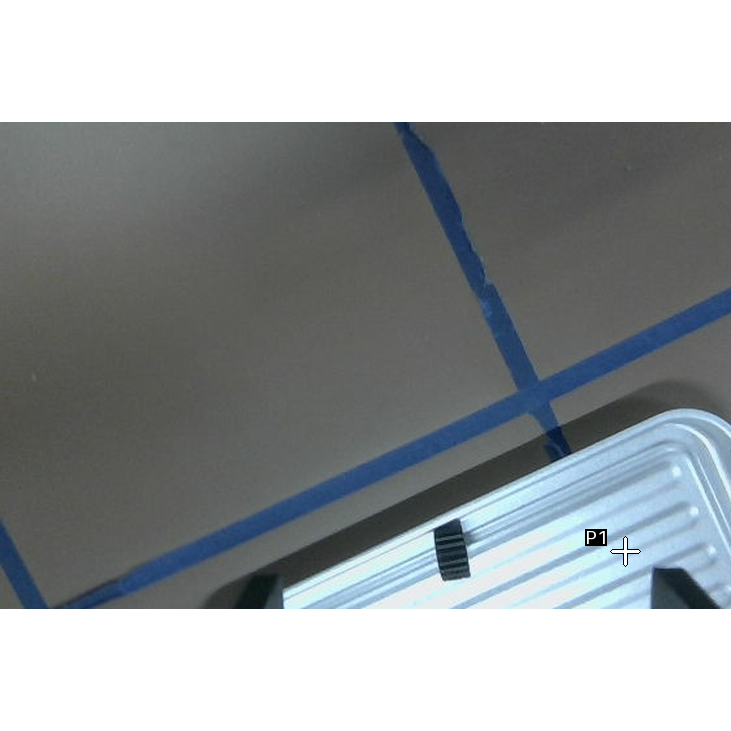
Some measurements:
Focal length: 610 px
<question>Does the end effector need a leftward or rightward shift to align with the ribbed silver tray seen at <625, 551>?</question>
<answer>right</answer>
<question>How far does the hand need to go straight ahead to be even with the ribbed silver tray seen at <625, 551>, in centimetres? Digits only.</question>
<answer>10</answer>
